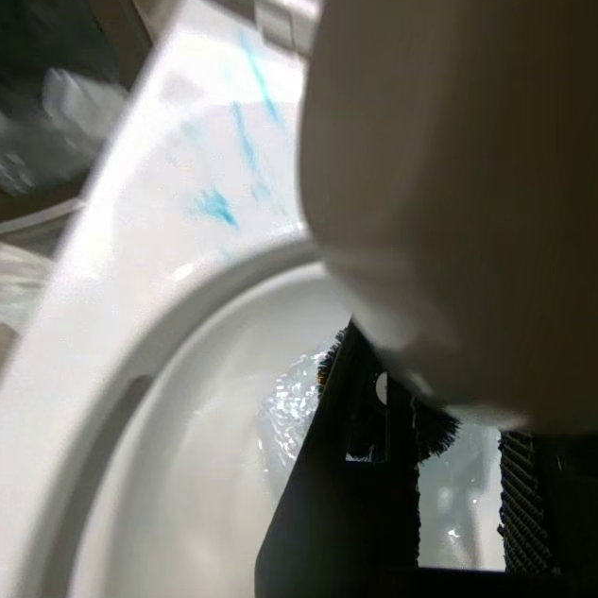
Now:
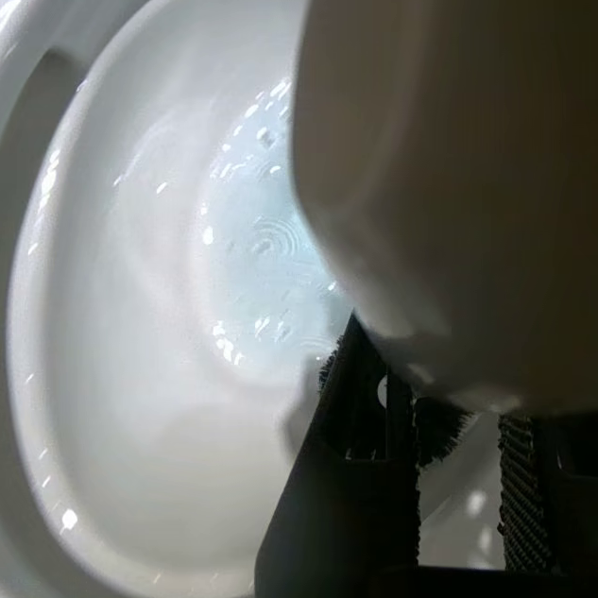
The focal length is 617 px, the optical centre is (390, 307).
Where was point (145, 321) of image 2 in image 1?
[190, 579]
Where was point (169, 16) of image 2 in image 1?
[233, 319]
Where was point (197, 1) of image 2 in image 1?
[259, 304]
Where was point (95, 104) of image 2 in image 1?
[161, 396]
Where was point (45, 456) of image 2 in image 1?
out of view
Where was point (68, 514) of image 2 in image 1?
out of view
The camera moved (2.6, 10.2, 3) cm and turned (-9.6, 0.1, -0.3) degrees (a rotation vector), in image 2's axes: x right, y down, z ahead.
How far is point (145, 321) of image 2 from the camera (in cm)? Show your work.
Match in image 1: (190, 579)
Lens distortion: small
Corrected for the turn = (190, 579) rotated by (9.6, -0.1, 0.3) degrees = (199, 462)
Shift in y = 462 - 321 = 141 px
Pixels from centre = 462 - 307 = 155 px
Depth = (focal length × move down - pixels from centre × move ahead) / shift = (617 × 10.2 - 155 × 3) / 141 = (6293.4 - 465) / 141 = 5828.4 / 141 = 41.3 cm
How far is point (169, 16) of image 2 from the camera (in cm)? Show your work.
Match in image 1: (233, 319)
Lens distortion: small
Corrected for the turn = (233, 319) rotated by (9.6, -0.1, 0.3) degrees = (230, 214)
Shift in y = 214 - 16 = 198 px
Pixels from centre = 214 - 307 = -93 px
Depth = (focal length × move down - pixels from centre × move ahead) / shift = (617 × 10.2 - (-93) × 3) / 198 = (6293.4 - (-279)) / 198 = 6572.4 / 198 = 33.2 cm
